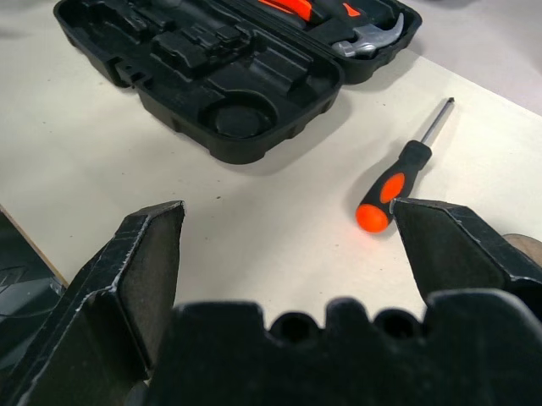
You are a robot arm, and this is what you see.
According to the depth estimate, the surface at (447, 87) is 32.7 cm from the camera.
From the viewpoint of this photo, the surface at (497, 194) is 25.1 cm away.
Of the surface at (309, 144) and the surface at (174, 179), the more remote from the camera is the surface at (309, 144).
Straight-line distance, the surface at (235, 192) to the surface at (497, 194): 19.6 cm.
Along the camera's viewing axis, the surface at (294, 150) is 25.6 cm out.
